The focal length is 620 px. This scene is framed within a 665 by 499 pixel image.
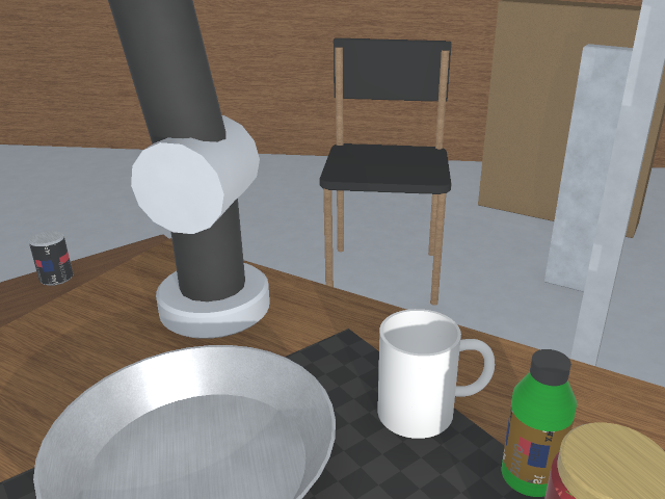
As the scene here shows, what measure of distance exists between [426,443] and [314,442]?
10.5 cm

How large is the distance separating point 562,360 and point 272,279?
1.483 ft

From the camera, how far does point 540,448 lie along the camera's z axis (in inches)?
19.15

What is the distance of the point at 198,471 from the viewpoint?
544 millimetres

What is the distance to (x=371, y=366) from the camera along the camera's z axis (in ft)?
2.202

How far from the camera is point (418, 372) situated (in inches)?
21.24

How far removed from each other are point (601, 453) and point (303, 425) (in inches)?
11.29

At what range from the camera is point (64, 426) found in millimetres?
548

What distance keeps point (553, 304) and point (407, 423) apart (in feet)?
5.880

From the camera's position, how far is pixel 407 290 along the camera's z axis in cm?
230.6

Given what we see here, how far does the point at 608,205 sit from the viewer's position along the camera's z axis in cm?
152.0

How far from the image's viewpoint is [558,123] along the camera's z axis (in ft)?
8.646

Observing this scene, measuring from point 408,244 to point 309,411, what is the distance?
209.7cm

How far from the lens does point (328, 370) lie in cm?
66.7

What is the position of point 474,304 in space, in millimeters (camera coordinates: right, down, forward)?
(513, 198, 2215)

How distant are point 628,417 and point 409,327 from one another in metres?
0.232

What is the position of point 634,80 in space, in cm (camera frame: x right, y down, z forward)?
(69.1, -38.7, 137.6)

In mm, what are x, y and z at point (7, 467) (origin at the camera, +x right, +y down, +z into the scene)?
(-282, 190, 561)
